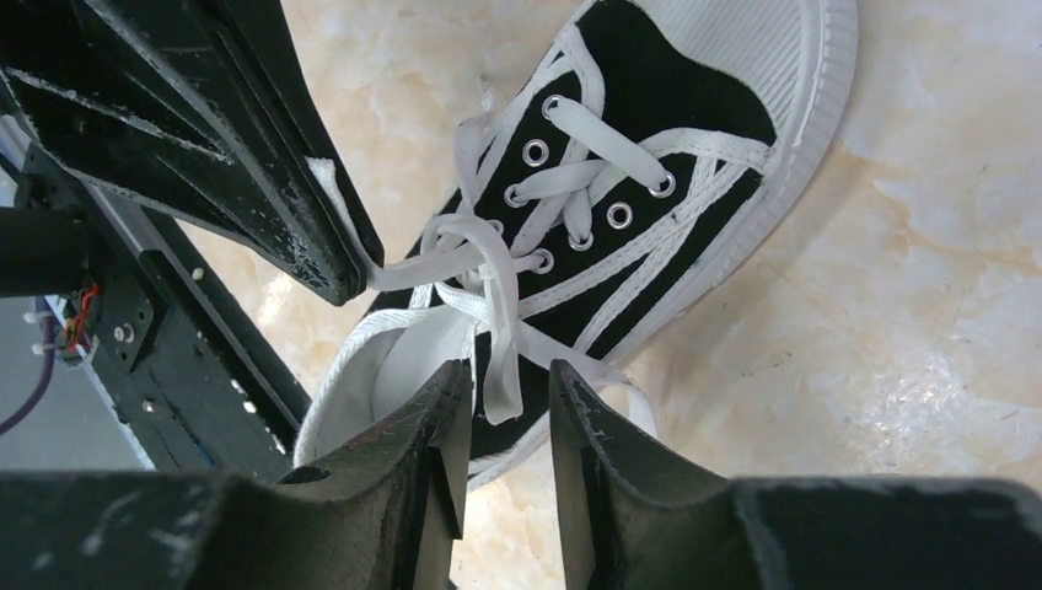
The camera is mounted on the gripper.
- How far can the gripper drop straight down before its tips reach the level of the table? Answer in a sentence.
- I'd estimate 8.1 centimeters.
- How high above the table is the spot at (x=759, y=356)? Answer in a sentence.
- Its height is 0.0 centimeters.
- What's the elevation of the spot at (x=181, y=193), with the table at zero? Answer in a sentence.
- Its height is 13.3 centimeters.
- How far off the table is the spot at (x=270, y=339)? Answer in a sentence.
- Its height is 0.0 centimeters.
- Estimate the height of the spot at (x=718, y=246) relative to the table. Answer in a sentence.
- It's 3.4 centimeters up.
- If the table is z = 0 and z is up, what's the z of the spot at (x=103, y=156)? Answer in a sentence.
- Its height is 14.1 centimeters.
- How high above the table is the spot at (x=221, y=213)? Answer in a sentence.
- It's 12.9 centimeters up.
